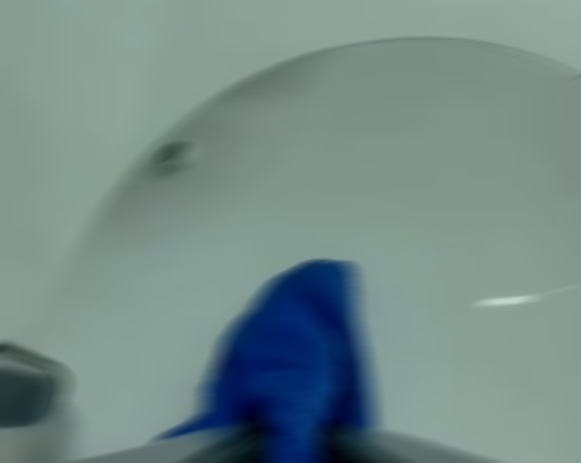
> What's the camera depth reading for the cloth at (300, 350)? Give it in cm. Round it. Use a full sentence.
The z-distance from the camera to the cloth at (300, 350) is 10cm.
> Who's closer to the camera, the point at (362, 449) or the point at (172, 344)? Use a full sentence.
Between the point at (362, 449) and the point at (172, 344), the one closer to the camera is the point at (362, 449).
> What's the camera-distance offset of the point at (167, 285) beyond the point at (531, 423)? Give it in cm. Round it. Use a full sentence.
The extra depth of the point at (167, 285) over the point at (531, 423) is 6cm.
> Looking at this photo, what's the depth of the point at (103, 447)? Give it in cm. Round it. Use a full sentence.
The point at (103, 447) is at a depth of 11cm.
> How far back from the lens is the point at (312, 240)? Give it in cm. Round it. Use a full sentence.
The point at (312, 240) is at a depth of 15cm.
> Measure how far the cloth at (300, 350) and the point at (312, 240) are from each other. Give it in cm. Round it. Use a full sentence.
The vector from the cloth at (300, 350) to the point at (312, 240) has a length of 6cm.
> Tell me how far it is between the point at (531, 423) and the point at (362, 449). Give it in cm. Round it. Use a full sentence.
The direct distance between the point at (531, 423) and the point at (362, 449) works out to 9cm.
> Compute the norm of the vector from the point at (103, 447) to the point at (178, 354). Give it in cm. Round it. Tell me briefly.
Straight-line distance, the point at (103, 447) to the point at (178, 354): 7cm.
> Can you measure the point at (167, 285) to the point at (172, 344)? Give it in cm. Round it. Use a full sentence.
The estimated distance from the point at (172, 344) to the point at (167, 285) is 3cm.
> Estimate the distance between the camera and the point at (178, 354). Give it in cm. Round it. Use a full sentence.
The distance between the lens and the point at (178, 354) is 13cm.
